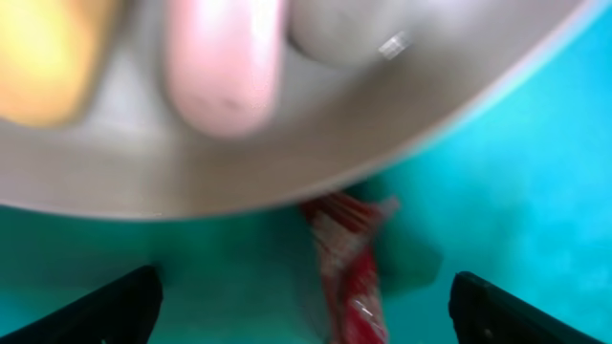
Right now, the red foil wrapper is 33 millimeters from the gripper tips.
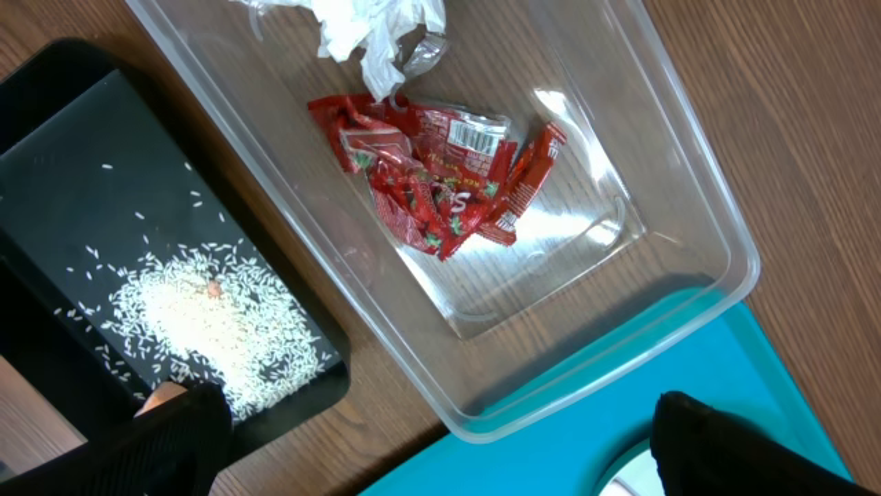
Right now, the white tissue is 213 millimeters from the gripper tips.
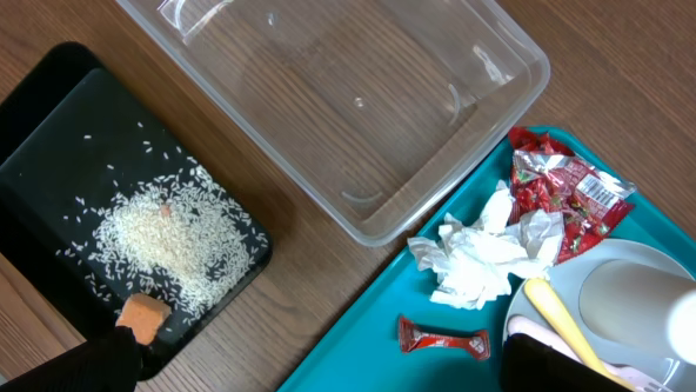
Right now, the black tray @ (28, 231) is 404 millimeters from the gripper tips.
